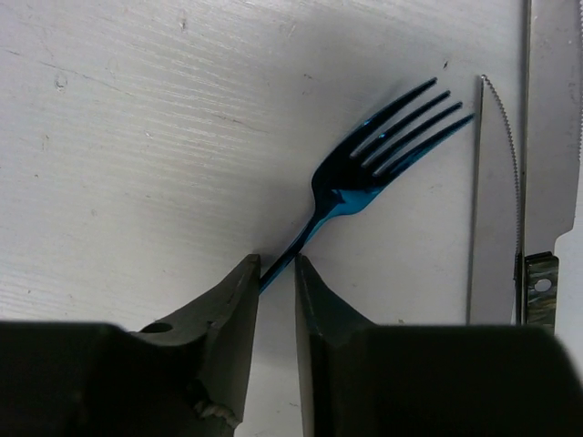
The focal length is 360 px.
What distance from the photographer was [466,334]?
0.034m

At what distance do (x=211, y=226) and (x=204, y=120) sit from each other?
0.042 m

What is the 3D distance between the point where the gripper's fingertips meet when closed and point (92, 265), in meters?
0.081

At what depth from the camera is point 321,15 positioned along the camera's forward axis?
0.346ft

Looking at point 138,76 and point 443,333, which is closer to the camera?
point 443,333

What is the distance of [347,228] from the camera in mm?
141

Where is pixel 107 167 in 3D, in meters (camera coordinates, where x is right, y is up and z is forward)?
(-0.069, 0.021, 0.132)

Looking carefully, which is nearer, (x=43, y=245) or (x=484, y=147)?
(x=484, y=147)

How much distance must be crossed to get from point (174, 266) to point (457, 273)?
12.0 cm

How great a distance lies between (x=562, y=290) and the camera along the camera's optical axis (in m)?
0.152

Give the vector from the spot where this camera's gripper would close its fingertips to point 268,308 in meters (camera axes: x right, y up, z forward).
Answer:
(-0.004, -0.022, 0.013)

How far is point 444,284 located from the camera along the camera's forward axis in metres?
0.153

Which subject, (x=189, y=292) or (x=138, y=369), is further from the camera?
(x=189, y=292)

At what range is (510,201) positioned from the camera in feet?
0.432

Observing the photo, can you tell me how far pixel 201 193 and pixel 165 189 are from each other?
14mm

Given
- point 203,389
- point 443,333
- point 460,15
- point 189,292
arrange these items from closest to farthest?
point 443,333 → point 203,389 → point 460,15 → point 189,292

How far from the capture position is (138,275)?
156 mm

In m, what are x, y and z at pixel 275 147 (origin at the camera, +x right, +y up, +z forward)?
(-0.006, 0.027, 0.126)

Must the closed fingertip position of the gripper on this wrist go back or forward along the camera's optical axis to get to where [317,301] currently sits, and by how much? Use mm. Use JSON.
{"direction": "back", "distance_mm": 56}

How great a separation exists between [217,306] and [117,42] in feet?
0.290

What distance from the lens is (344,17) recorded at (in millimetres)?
106

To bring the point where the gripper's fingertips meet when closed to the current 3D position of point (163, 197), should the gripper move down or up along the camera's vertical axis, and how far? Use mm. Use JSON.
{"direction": "up", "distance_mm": 27}

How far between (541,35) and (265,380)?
184 millimetres

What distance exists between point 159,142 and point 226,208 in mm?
34

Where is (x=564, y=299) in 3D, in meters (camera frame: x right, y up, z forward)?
(0.119, -0.033, 0.154)

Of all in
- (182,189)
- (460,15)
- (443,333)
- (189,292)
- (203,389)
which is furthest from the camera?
(189,292)

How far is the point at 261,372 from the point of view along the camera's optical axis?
0.184 m
